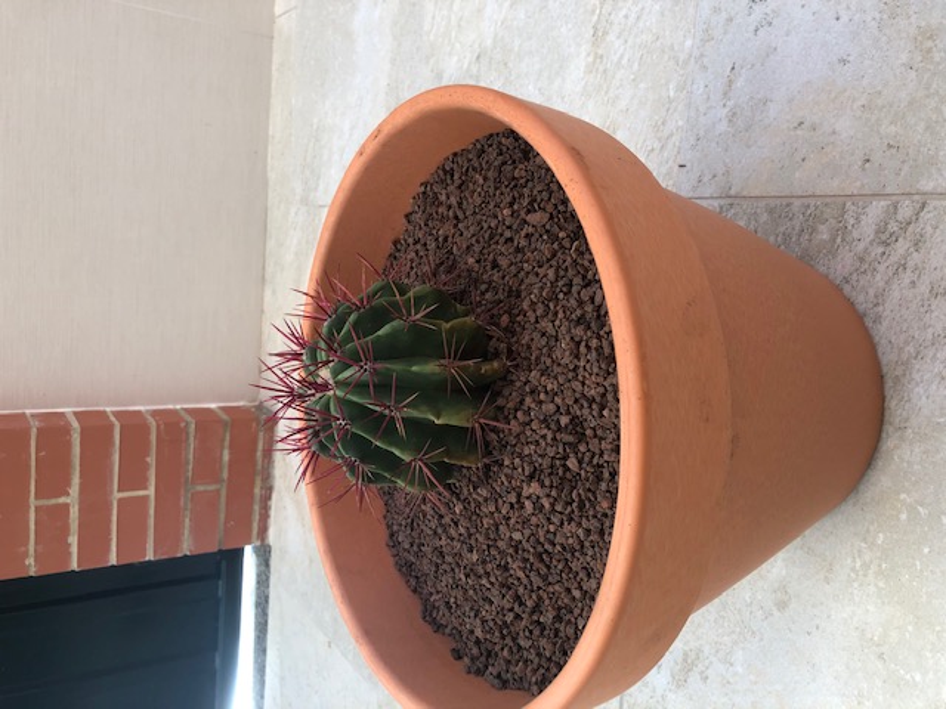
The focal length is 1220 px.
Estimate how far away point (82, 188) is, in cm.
156.4
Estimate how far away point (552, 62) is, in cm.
119.6
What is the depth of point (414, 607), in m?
1.061
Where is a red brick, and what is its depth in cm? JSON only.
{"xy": [95, 488], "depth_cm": 152.9}
